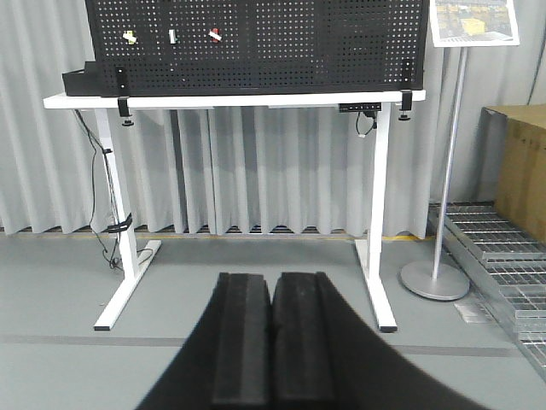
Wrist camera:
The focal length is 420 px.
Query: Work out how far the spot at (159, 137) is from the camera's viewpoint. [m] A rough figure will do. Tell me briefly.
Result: Roughly 2.1 m.
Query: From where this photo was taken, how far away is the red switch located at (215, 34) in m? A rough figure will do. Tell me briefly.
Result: Somewhere near 1.2 m.
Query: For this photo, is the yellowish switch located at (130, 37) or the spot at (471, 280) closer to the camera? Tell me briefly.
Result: The yellowish switch located at (130, 37), it seems.
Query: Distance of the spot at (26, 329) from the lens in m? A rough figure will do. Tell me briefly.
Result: Maybe 1.6 m.
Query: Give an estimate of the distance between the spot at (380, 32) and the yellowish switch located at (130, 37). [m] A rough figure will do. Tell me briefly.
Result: Close to 0.7 m.
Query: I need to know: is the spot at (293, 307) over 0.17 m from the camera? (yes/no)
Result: No.
